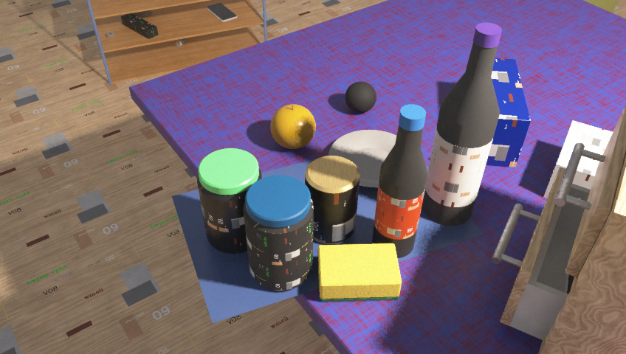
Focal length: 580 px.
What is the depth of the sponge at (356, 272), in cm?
75.2
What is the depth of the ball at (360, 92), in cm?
102.9
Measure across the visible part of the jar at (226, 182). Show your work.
Actual size ≈ 14.2 cm
Endpoints: (214, 247), (234, 148)
Size in pixels = sqrt((234 - 214)^2 + (247 - 148)^2) = 101 px
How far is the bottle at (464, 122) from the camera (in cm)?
74.6
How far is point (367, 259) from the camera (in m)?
0.76
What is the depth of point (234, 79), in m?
1.14
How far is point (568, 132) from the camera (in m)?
0.91
